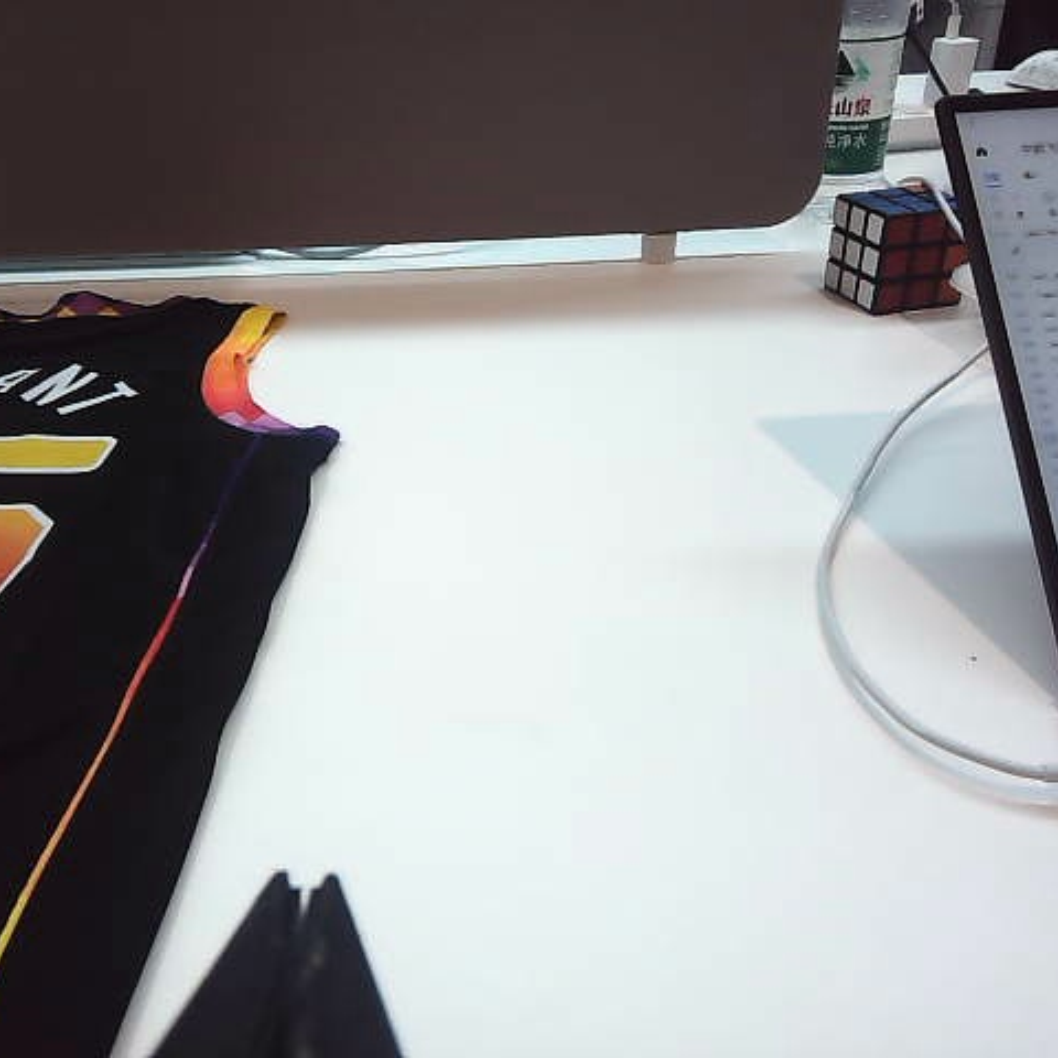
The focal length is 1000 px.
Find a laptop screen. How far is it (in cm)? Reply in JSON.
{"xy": [1045, 331], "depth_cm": 32.3}
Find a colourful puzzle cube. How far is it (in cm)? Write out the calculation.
Position in the image: (893, 247)
Edge pixels: (886, 188), (899, 310)
Size in pixels = sqrt((899 - 886)^2 + (310 - 188)^2) = 123 px
Real size ≈ 7.6 cm
Distance from the camera = focal length * real size / size in pixels = 1000 * 7.6 / 123 = 61.8 cm
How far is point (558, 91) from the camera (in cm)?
64.4
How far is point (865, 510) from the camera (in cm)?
42.0
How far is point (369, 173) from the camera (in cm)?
68.4
